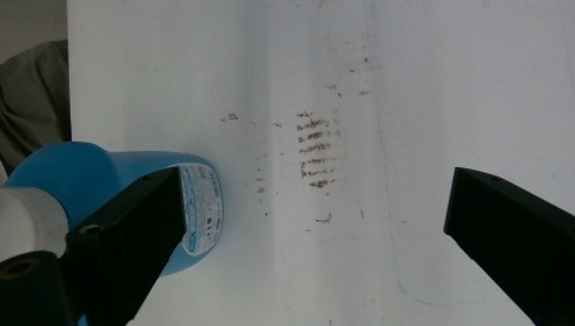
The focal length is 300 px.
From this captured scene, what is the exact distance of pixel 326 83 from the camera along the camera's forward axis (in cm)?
27.9

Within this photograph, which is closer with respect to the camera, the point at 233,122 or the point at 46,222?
the point at 46,222

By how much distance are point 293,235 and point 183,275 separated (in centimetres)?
11.1

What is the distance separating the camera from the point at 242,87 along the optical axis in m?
0.28

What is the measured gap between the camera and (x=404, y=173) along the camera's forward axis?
0.27 m

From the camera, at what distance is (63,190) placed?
0.385 ft

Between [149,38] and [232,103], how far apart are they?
10.7 cm

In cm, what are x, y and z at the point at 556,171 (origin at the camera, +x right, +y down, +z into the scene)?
(24.2, 0.8, 26.3)

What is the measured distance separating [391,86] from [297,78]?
88 millimetres

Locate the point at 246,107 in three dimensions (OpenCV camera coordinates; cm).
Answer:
(-3.9, -5.2, 28.2)

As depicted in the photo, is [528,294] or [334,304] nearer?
[528,294]

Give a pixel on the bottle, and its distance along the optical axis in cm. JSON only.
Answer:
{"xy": [102, 184], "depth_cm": 12.3}

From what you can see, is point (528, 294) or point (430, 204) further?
point (430, 204)

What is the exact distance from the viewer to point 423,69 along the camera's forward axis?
0.27 metres

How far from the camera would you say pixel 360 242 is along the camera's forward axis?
0.884 ft

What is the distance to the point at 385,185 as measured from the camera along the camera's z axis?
271 mm

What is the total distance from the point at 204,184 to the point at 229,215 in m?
0.05

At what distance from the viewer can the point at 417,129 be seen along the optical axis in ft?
0.89
